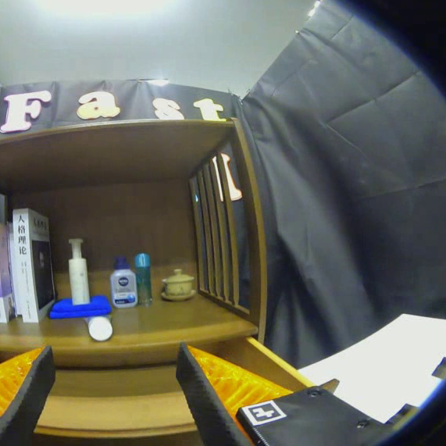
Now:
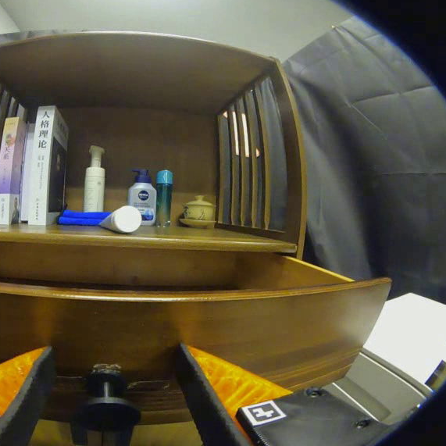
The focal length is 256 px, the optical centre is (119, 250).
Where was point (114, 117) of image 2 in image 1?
[89, 198]
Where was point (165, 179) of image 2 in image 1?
[141, 262]
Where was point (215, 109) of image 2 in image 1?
[187, 173]
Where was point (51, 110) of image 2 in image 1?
[25, 213]
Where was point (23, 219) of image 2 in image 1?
[19, 314]
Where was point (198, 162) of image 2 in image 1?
[176, 228]
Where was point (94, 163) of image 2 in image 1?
[75, 254]
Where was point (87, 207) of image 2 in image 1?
[74, 297]
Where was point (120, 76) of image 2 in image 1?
[84, 164]
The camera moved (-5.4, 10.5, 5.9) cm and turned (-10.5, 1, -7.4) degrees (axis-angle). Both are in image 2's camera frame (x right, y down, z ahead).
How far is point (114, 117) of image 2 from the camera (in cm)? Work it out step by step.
Same point in image 1: (89, 198)
Lens distortion: too large to triangulate
Depth by eye ≈ 60.0 cm
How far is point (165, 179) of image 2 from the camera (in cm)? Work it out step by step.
Same point in image 1: (141, 262)
Lens distortion: too large to triangulate
Depth by eye ≈ 53.6 cm
